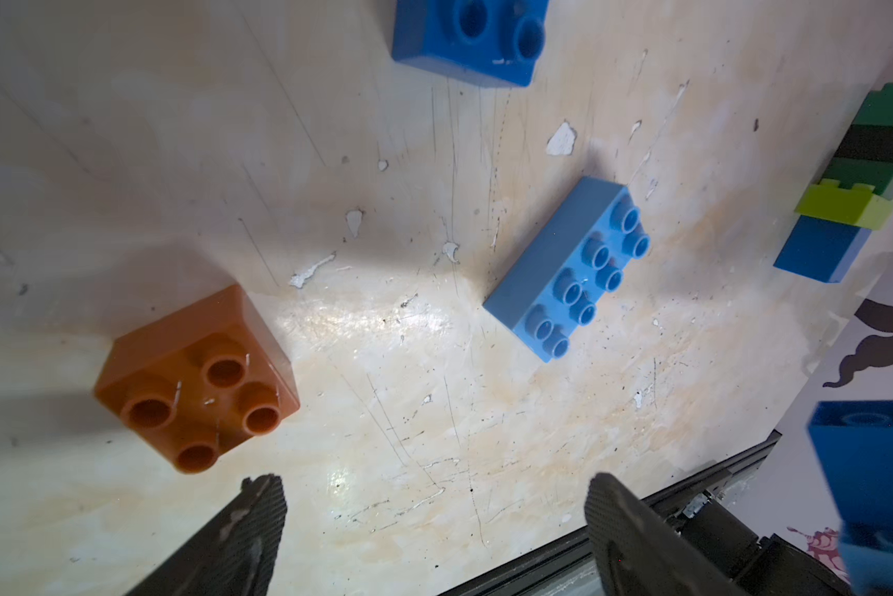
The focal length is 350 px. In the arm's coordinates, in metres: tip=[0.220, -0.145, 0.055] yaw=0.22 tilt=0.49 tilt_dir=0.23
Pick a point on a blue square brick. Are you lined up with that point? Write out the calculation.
Blue square brick: pixel (580, 252)
Going straight down, the gripper lands at: (372, 390)
Gap right in the image: about 0.076 m
Gap up in the image: about 0.046 m
Image right, in the arm's axes = (cos(yaw), sin(yaw)) = (cos(0.22), sin(0.22)) = (0.976, 0.218)
Image up, in the arm's axes = (-sin(yaw), cos(yaw)) = (-0.218, 0.976)
Move = gap right * image right + gap up * image up = 0.076 * (0.976, 0.218) + 0.046 * (-0.218, 0.976) = (0.064, 0.061) m
Goal = tip + move = (0.220, -0.145) + (0.064, 0.061) = (0.284, -0.084) m
Distance to move = sqrt(0.064^2 + 0.061^2) = 0.088 m
Lined up (within 0.02 m)? 0.088 >= 0.02, so no
